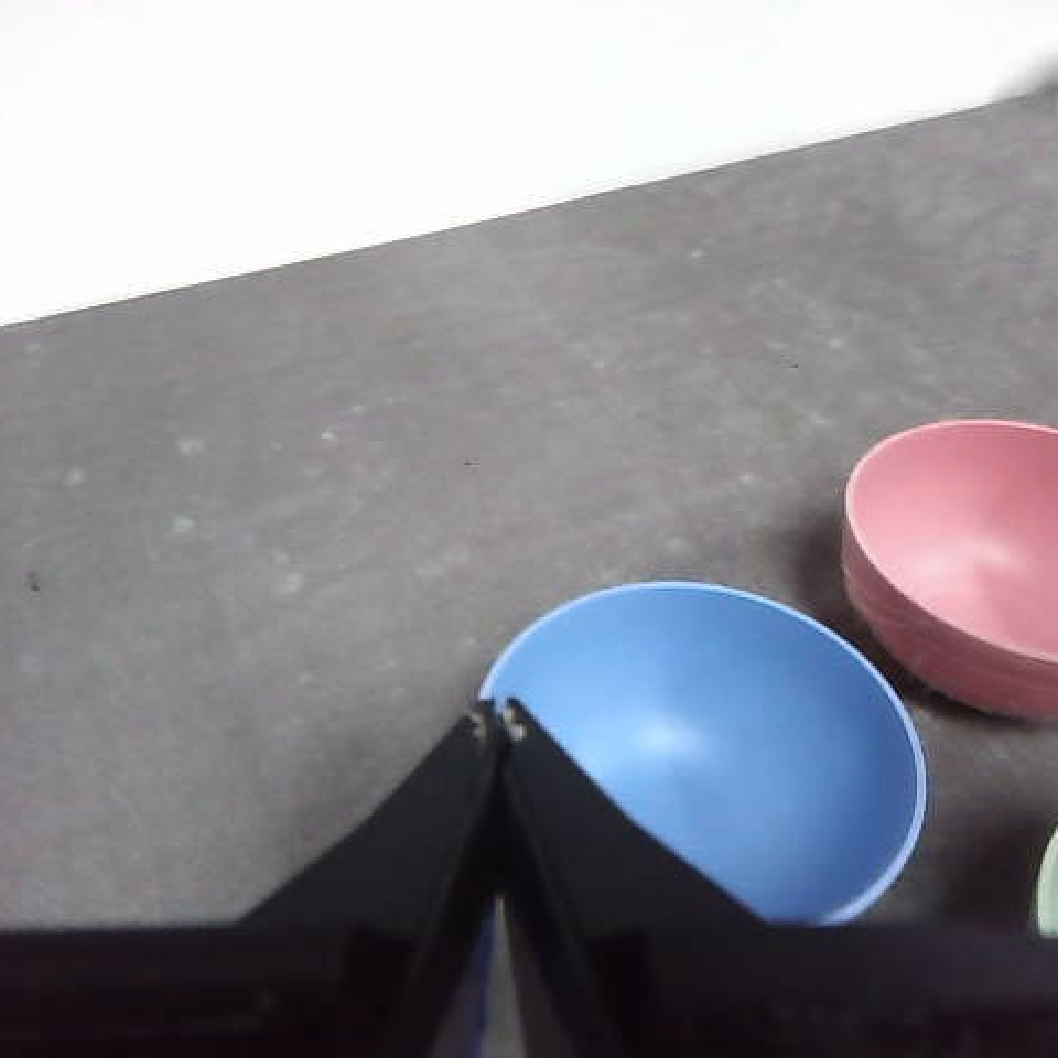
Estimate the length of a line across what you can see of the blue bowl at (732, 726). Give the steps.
Real span: about 14.5 cm
Opposite edges: (579, 600), (902, 864)
Apparent span = sqrt((902 - 579)^2 + (864 - 600)^2) = 417 px
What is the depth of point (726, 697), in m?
0.405
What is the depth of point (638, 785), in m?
0.401
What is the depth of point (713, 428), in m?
0.601
